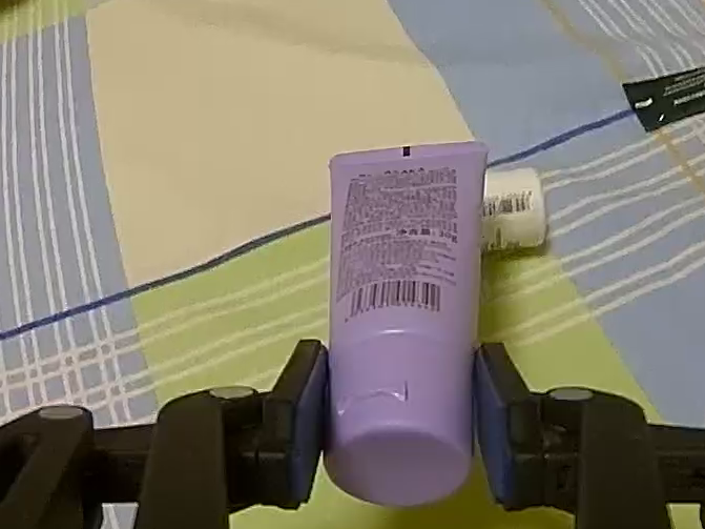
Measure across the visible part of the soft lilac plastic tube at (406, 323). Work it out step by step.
Actual size ~ 2.9 cm
Edge pixels: (330, 323), (476, 324)
Apparent size = sqrt((476 - 330)**2 + (324 - 323)**2) = 146 px
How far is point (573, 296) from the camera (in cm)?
26.5
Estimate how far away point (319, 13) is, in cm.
36.4
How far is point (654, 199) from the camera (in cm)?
28.9
